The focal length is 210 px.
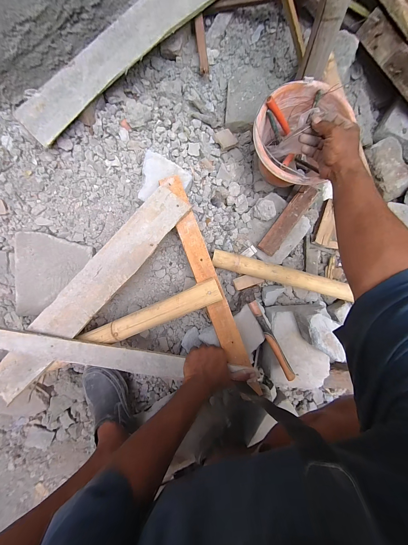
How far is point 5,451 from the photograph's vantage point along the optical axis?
0.694m

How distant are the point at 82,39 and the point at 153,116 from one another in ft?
0.979

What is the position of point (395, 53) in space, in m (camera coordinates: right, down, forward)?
(0.549, -0.627, 0.591)

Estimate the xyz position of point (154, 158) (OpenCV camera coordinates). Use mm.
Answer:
(-140, -321, 581)

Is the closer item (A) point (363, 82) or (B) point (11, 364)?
(B) point (11, 364)

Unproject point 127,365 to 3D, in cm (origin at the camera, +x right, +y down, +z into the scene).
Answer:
(-18.3, 22.3, 49.6)

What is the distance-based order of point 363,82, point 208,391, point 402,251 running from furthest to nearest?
point 363,82 → point 208,391 → point 402,251

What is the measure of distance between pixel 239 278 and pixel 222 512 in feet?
1.575

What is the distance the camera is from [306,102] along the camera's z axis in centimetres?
55.9

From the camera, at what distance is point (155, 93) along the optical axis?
27.66 inches

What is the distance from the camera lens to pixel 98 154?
63.4 cm

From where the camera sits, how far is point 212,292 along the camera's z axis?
1.684 feet

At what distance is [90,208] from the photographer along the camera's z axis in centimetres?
61.8

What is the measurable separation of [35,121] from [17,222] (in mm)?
277

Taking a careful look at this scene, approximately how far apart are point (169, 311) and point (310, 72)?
2.363 feet

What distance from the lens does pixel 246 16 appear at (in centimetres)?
69.8

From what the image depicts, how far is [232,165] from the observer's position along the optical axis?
0.677 meters

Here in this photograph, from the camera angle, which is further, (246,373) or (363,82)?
(363,82)

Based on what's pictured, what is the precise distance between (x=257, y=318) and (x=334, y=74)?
72.9 centimetres

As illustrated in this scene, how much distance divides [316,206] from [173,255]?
51.9 cm

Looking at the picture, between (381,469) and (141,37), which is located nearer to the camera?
(381,469)

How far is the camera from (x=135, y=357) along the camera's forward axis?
499 mm

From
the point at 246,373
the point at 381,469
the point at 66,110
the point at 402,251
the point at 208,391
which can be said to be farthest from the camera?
the point at 66,110
